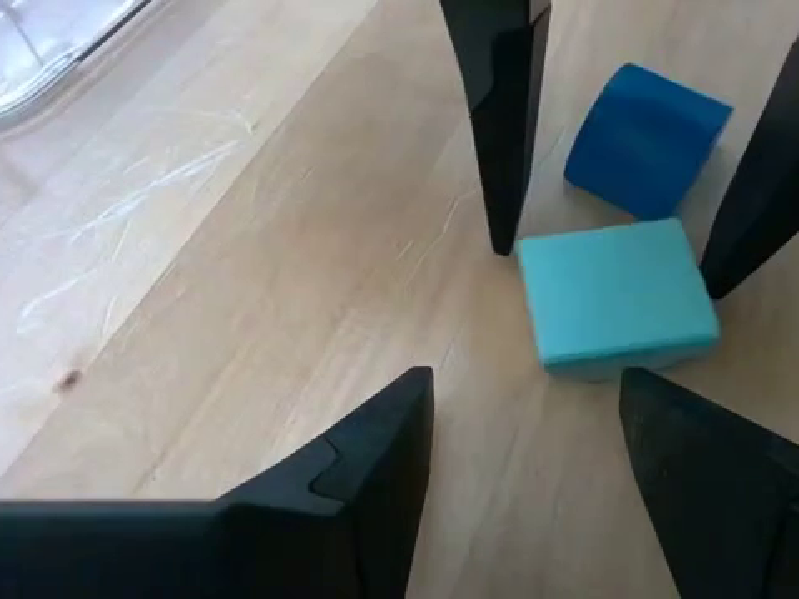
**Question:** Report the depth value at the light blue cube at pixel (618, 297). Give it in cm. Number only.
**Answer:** 10.9

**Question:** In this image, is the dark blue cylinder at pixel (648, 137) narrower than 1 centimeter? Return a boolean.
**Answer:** false

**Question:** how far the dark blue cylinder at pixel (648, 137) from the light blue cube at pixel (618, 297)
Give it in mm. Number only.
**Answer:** 41

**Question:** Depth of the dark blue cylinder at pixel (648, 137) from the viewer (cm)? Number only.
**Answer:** 12.4

